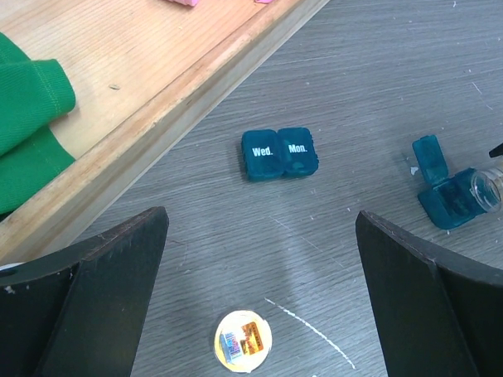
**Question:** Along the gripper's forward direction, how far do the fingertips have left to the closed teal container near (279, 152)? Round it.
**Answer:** 10 cm

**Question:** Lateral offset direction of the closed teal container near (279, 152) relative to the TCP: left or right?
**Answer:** right

